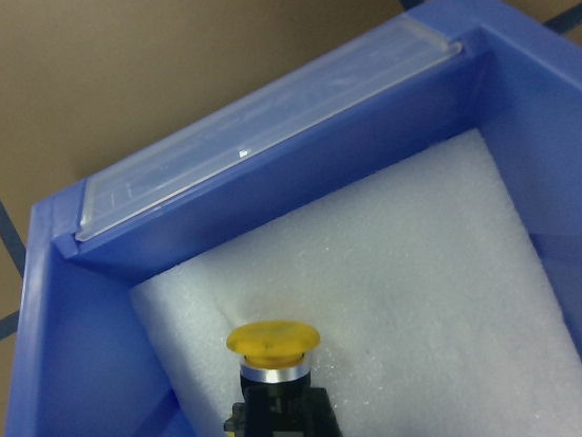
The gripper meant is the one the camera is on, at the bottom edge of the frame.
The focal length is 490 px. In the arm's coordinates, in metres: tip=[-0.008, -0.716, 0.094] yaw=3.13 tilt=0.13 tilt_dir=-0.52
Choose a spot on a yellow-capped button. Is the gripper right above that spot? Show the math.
Yellow-capped button: pixel (276, 343)
Where the gripper would land: (285, 416)
Gap right in the image ≈ -0.004 m
Gap up in the image ≈ 0.018 m
Image right, in the arm's axes = (cos(yaw), sin(yaw)) = (cos(3.13), sin(3.13)) = (-1.000, 0.012)
Image up, in the arm's axes = (-sin(yaw), cos(yaw)) = (-0.012, -1.000)
Move = gap right × image right + gap up × image up = -0.004 × (-1.000, 0.012) + 0.018 × (-0.012, -1.000) = (0.004, -0.018) m
New position = tip + move = (-0.008, -0.716) + (0.004, -0.018) = (-0.004, -0.734) m
Distance to move = √(0.004² + (-0.018)²) = 0.018 m
Lined up (within 0.02 m)? 0.018 < 0.02, so yes
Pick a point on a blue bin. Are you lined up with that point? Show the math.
Blue bin: pixel (461, 62)
Where the gripper would land: (285, 416)
Gap right in the image ≈ 0.064 m
Gap up in the image ≈ 0.122 m
Image right, in the arm's axes = (cos(yaw), sin(yaw)) = (cos(3.13), sin(3.13)) = (-1.000, 0.012)
Image up, in the arm's axes = (-sin(yaw), cos(yaw)) = (-0.012, -1.000)
Move = gap right × image right + gap up × image up = 0.064 × (-1.000, 0.012) + 0.122 × (-0.012, -1.000) = (-0.065, -0.121) m
New position = tip + move = (-0.008, -0.716) + (-0.065, -0.121) = (-0.073, -0.837) m
Distance to move = √((-0.065)² + (-0.121)²) = 0.137 m
Lined up (within 0.02 m)? 0.137 ≥ 0.02, so no
